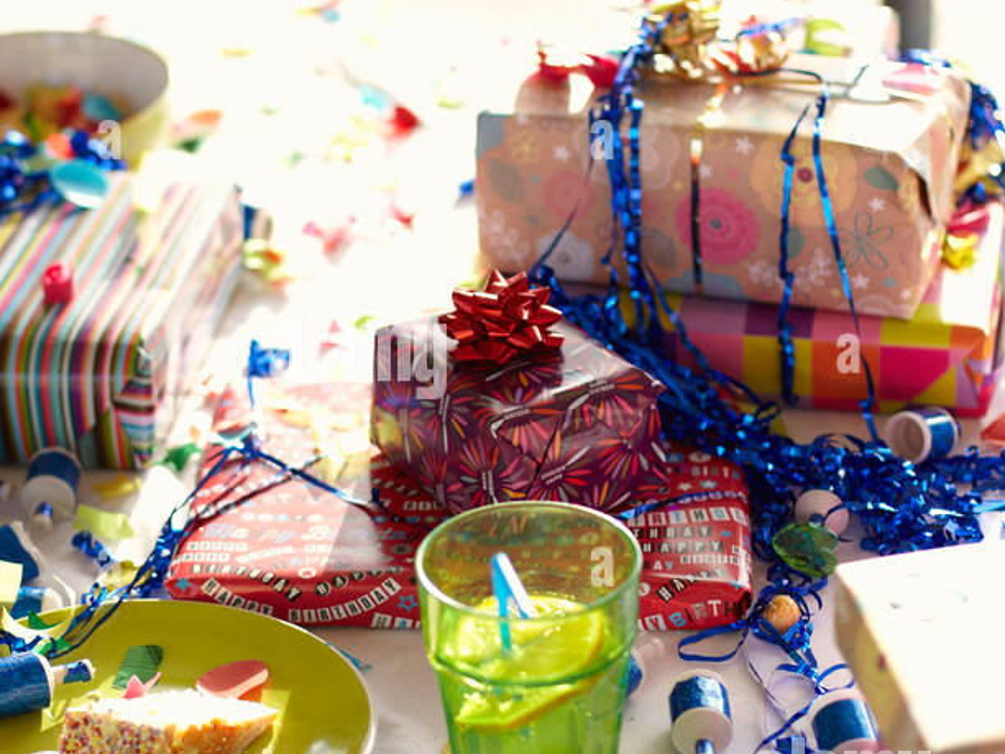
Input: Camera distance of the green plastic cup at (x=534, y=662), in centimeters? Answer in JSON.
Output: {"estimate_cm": 110.4}
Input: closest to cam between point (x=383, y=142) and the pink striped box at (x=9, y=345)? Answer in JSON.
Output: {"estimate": "pink striped box at (x=9, y=345)"}
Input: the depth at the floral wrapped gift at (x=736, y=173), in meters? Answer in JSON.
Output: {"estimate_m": 1.345}
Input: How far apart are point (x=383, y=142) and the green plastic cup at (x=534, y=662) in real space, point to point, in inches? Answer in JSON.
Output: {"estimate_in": 23.0}
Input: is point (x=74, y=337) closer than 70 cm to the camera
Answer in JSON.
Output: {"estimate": false}
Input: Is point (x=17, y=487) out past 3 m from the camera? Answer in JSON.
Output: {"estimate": false}
